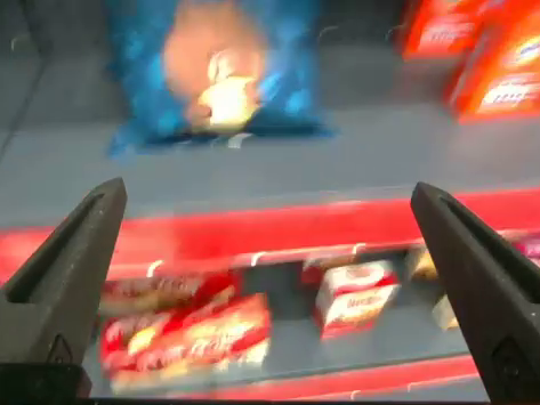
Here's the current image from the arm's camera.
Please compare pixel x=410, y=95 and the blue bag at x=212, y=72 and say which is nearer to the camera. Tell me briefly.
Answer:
The blue bag at x=212, y=72 is closer.
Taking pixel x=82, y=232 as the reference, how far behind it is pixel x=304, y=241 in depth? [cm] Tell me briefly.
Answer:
About 20.7cm further away.
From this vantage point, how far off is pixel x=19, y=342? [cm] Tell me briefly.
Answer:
Looks like 6.2cm.
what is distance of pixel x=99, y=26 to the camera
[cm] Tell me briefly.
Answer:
45.1cm or so.
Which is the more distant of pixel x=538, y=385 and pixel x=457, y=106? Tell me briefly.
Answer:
Pixel x=457, y=106 sits farther back.
